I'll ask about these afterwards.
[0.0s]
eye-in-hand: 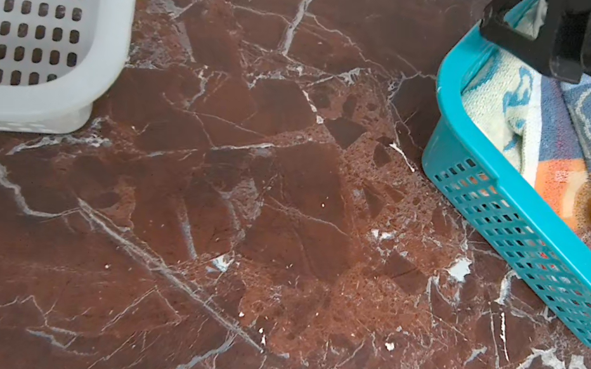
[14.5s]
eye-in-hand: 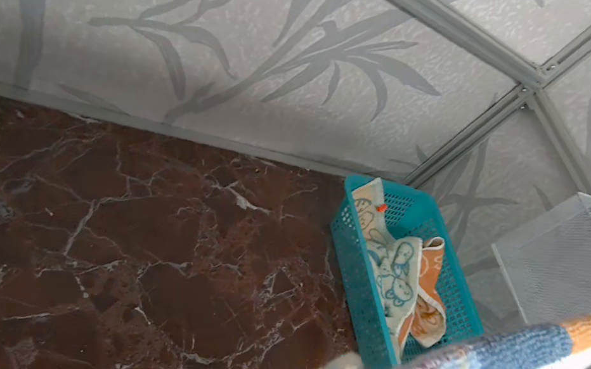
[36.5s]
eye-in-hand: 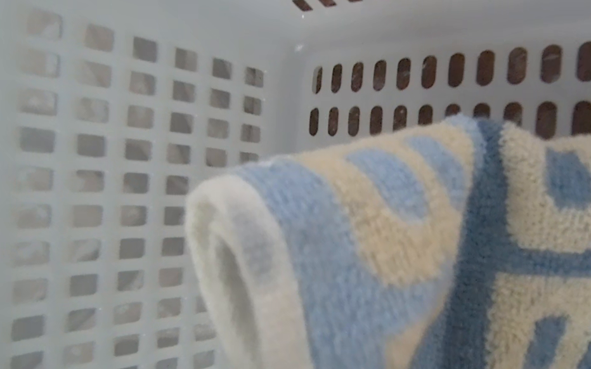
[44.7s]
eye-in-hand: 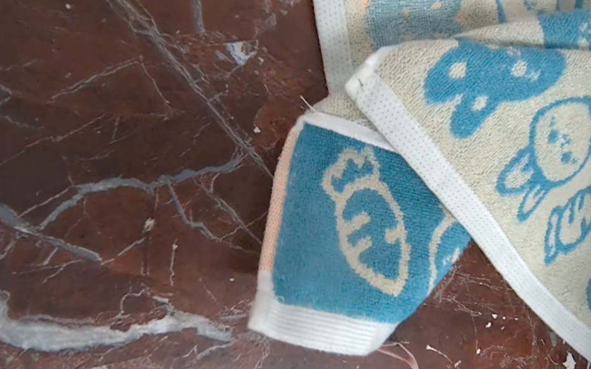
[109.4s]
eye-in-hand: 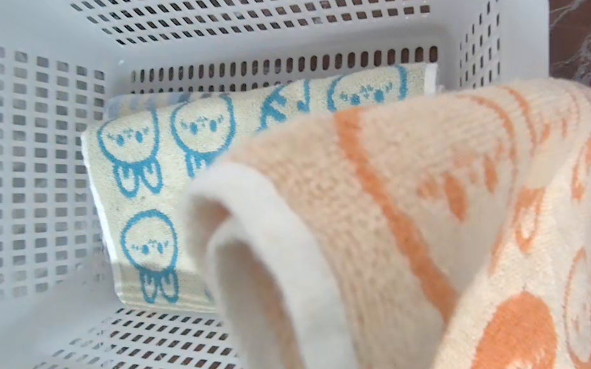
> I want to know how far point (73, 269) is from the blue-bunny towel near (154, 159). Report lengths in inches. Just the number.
4.7
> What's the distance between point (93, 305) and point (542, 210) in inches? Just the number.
13.3
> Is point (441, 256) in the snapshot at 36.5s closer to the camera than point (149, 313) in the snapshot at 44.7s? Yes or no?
Yes
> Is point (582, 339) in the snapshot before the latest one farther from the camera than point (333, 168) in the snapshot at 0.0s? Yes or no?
No
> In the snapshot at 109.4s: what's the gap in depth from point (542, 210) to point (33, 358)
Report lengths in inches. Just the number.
6.5
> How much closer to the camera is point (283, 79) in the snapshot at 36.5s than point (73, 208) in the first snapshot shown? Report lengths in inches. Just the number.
3.6
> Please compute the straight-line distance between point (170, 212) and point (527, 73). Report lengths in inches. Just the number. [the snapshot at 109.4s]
9.4
